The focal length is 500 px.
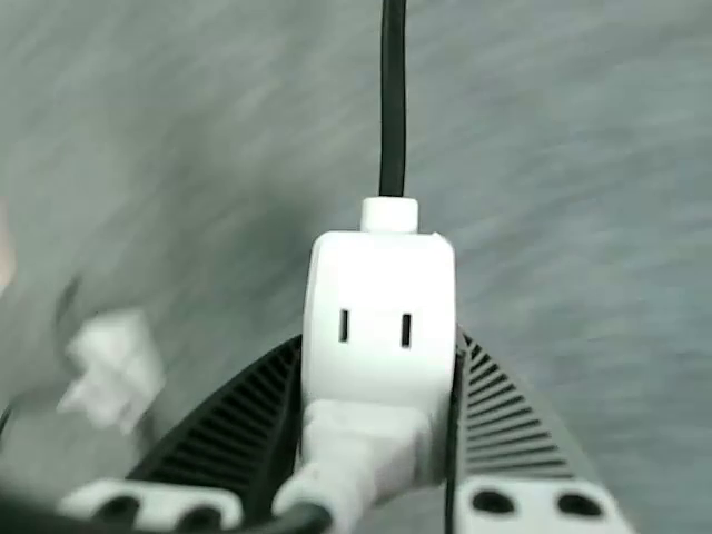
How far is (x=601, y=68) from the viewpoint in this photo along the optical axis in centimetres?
16.9

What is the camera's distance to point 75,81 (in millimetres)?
265

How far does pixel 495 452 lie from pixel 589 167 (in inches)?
4.91

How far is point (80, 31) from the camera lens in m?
0.260

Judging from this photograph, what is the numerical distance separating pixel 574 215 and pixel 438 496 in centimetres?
12.4

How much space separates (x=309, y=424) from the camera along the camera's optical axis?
98 mm

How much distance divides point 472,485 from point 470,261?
12.6cm

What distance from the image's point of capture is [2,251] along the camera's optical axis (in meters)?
0.304

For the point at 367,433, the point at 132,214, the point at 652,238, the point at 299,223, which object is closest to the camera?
the point at 367,433

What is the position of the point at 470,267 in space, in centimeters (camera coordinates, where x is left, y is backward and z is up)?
(-4.4, -19.4, 0.0)

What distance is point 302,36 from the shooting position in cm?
21.1

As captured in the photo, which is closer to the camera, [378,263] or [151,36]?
[378,263]

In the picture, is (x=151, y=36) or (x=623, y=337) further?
(x=151, y=36)

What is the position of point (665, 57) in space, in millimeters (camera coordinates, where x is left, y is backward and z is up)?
(-100, -162, 68)

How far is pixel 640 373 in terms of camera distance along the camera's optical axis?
0.174 meters

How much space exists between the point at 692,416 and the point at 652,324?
0.109ft

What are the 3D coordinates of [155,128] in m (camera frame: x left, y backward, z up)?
(0.099, -0.248, 0.069)

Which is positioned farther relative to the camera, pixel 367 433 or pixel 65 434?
pixel 65 434

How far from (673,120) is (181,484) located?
175 mm

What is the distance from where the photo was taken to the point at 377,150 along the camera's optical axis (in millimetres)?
203

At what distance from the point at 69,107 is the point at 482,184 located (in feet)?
0.729

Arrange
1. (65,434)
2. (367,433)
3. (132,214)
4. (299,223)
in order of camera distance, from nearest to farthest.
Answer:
(367,433), (299,223), (132,214), (65,434)

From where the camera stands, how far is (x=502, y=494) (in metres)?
0.074
